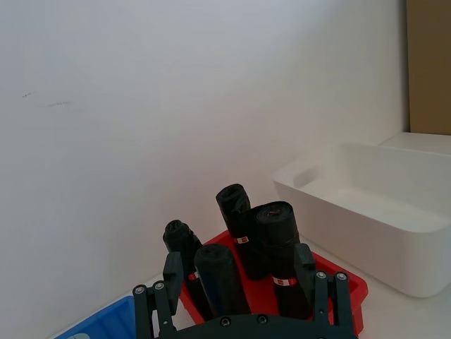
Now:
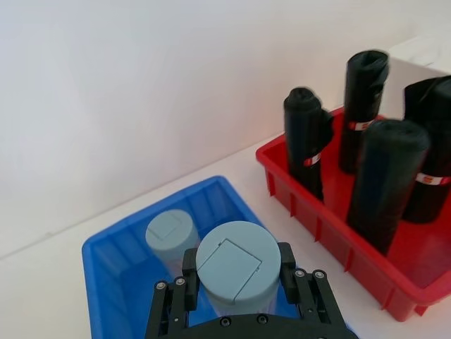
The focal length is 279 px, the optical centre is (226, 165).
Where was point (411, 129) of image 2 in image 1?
[218, 251]
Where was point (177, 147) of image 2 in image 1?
[109, 272]
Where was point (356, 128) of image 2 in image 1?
[238, 242]
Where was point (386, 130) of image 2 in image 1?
[206, 253]
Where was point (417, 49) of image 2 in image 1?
[301, 168]
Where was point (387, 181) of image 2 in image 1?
[215, 291]
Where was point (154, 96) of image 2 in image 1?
[83, 233]
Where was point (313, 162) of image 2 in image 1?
[196, 276]
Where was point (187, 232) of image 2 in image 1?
out of view
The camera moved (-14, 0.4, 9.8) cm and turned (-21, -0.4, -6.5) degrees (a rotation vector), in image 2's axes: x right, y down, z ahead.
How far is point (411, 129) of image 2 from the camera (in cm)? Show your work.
Match in image 1: (218, 251)
Lens distortion: small
Without the rotation = (218, 251) rotated by (21, 0.4, 6.5) degrees = (217, 145)
Disparity in x = 217 - 411 = -194 px
Pixels from centre = 217 - 226 = -9 px
Depth = (focal length * move right - pixels from centre * move ahead) / disparity = (279 * (-14) - (-9) * 9.8) / (-194) = (-3906 - (-88.2)) / (-194) = -3817.8 / (-194) = 19.7 cm
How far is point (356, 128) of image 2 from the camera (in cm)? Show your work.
Match in image 1: (238, 242)
Lens distortion: small
Without the rotation = (238, 242) rotated by (21, 0.4, 6.5) degrees = (237, 139)
Disparity in x = 237 - 356 = -119 px
Pixels from centre = 237 - 226 = 11 px
Depth = (focal length * move right - pixels from centre * move ahead) / disparity = (279 * (-14) - 11 * 9.8) / (-119) = (-3906 - 107.8) / (-119) = -4013.8 / (-119) = 33.7 cm
